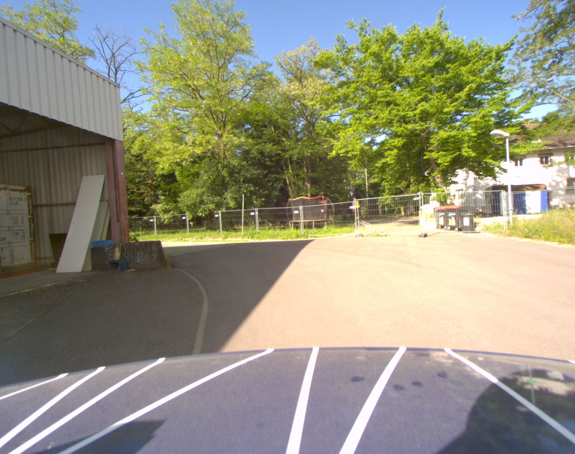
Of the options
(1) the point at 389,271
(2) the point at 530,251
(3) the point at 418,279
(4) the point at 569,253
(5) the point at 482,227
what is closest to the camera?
(3) the point at 418,279

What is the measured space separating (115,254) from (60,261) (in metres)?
1.46

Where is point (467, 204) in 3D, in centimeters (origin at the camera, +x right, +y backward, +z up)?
(2264, -2950, 283)

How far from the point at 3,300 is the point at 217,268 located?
4.45 metres

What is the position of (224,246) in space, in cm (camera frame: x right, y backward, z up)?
(-329, -1451, -107)

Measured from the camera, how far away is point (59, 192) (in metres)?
9.00

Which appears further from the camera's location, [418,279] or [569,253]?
[569,253]

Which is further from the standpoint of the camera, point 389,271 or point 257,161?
point 257,161

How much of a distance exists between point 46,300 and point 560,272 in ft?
37.0

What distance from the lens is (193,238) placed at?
20316 mm

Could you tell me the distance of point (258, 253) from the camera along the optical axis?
10792mm

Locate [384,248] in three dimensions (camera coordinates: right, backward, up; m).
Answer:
(4.18, -10.53, -0.89)

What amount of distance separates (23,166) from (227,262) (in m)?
7.09

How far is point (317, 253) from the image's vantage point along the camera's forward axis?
10470mm

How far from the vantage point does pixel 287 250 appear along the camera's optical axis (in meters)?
11.0

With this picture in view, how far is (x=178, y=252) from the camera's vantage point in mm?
13689

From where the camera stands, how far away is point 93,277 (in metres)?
7.83

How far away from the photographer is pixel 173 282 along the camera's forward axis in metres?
7.26

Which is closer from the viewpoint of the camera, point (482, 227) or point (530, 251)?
point (530, 251)

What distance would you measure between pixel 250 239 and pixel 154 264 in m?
8.63

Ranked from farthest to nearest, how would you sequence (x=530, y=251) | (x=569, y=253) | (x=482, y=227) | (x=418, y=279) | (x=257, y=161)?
(x=257, y=161), (x=482, y=227), (x=530, y=251), (x=569, y=253), (x=418, y=279)

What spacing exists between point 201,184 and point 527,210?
2536cm

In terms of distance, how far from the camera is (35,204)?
9.26 metres
